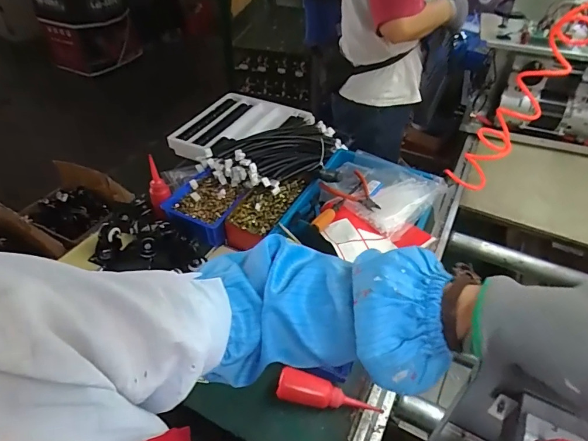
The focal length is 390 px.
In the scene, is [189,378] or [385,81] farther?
[385,81]

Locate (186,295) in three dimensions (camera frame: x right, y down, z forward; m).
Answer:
(-0.072, 0.051, 0.269)

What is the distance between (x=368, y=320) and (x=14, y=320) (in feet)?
0.607

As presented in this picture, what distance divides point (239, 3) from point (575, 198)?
169.9cm

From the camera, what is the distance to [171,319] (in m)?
0.249

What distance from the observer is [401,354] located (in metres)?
0.248

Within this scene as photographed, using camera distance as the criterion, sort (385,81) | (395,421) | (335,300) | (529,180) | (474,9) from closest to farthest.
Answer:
(335,300)
(395,421)
(385,81)
(529,180)
(474,9)

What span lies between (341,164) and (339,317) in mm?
740

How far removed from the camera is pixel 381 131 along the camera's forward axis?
1258mm

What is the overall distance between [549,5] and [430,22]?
495 millimetres

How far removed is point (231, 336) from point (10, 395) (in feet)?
0.453

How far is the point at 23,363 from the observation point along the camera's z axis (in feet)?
0.598

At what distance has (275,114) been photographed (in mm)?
1128

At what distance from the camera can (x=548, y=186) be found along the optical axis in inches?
47.27

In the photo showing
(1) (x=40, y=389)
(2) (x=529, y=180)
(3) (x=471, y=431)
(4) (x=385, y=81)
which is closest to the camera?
(1) (x=40, y=389)

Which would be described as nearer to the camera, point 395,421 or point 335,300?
point 335,300

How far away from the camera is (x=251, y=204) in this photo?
90.2 cm

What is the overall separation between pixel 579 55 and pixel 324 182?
0.799 m

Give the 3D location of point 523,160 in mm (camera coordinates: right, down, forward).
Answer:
(736, -192, 1217)

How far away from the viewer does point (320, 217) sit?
0.798m

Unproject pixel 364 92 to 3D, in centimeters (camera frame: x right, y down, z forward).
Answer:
(20.6, -37.4, 113.5)

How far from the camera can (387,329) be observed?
0.815ft

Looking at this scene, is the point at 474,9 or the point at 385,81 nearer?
the point at 385,81
